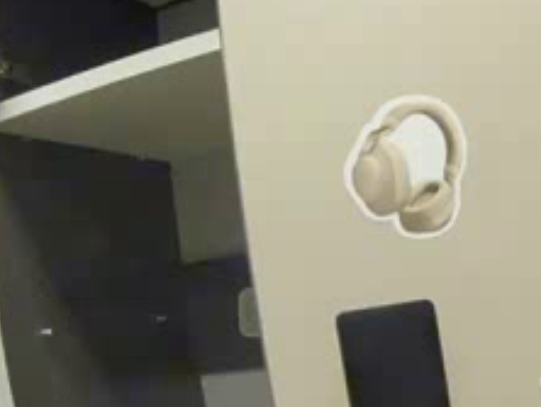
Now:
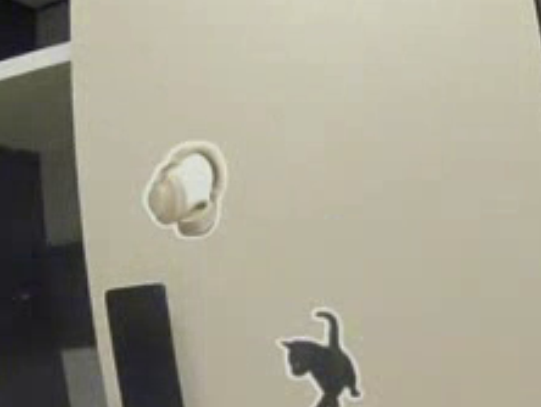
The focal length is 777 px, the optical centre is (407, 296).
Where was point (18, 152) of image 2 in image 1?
[148, 161]
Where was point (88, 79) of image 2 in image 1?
[264, 55]
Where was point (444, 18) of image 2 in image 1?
out of view
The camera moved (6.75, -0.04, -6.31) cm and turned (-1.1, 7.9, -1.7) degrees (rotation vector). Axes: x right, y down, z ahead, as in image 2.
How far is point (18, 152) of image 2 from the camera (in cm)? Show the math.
Match in image 1: (148, 161)
Lens distortion: too large to triangulate
Estimated depth ~ 71.1 cm
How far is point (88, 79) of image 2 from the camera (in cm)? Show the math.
Match in image 1: (264, 55)
Lens distortion: too large to triangulate
Estimated depth ~ 39.5 cm
